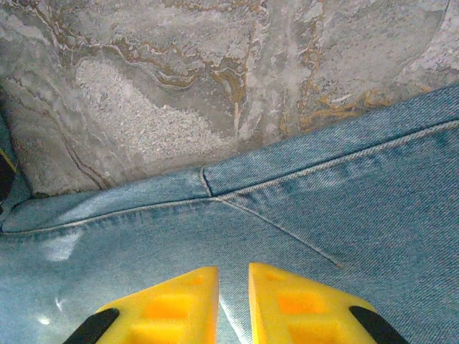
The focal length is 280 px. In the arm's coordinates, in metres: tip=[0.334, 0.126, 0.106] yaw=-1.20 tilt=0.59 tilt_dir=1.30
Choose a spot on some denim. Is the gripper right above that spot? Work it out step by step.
Denim: at (348, 206)
Going straight down, the gripper lands at: (300, 216)
Error right in the picture ≈ 0.027 m
Error up in the picture ≈ 0.008 m
Picture right, in the arm's axes = (cos(yaw), sin(yaw)) = (cos(-1.20), sin(-1.20)) = (0.362, -0.932)
Picture up, in the arm's axes = (-sin(yaw), cos(yaw)) = (0.932, 0.362)
Move = error right * picture right + error up * picture up = 0.027 * (0.362, -0.932) + 0.008 * (0.932, 0.362) = (0.017, -0.022) m
Goal = tip + move = (0.334, 0.126) + (0.017, -0.022) = (0.351, 0.104) m
Length of the move = sqrt(0.017^2 + (-0.022)^2) = 0.028 m
Lined up (within 0.02 m)? 0.028 >= 0.02, so no
